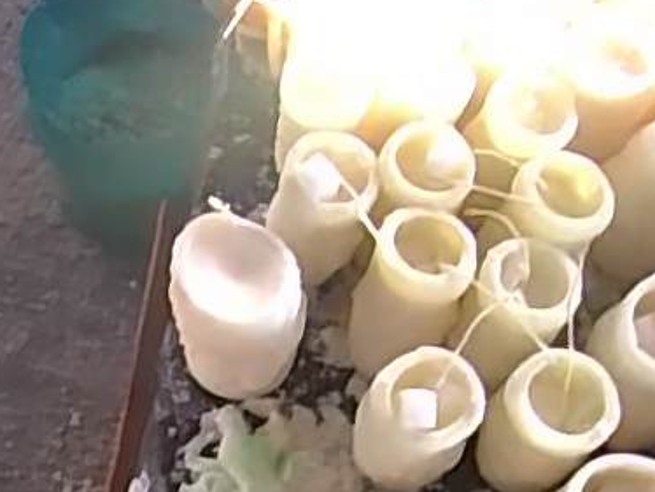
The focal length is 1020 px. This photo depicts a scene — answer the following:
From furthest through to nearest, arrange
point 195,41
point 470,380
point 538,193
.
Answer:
point 195,41 > point 538,193 > point 470,380

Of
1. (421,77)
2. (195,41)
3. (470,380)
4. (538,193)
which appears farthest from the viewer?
(195,41)

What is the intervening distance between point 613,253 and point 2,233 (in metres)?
0.950

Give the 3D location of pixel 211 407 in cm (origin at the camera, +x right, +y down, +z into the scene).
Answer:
(-6.5, 9.0, 56.8)

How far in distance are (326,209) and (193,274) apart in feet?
0.248

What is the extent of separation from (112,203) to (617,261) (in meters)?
0.823

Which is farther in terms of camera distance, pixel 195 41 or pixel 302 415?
pixel 195 41

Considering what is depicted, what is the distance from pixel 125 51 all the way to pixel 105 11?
0.054 m

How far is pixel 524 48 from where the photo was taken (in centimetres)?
68.2

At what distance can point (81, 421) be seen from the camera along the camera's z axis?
4.039ft

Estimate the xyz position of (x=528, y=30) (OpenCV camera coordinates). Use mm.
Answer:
(135, -145, 685)

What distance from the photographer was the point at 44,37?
1169mm

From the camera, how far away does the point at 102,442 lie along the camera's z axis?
1226mm

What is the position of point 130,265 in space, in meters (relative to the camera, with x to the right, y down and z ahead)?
(-0.253, 0.025, 1.308)

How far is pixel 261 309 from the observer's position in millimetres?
492

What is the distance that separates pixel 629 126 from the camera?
598 mm

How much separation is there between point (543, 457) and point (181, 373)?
0.677 feet

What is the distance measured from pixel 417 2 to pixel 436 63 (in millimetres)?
39

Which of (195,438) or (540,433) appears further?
(195,438)

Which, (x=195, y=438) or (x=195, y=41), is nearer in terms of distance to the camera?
(x=195, y=438)

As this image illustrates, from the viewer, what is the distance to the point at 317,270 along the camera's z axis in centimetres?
58.8

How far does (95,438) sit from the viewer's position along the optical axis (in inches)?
48.31

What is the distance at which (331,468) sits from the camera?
54.6 cm
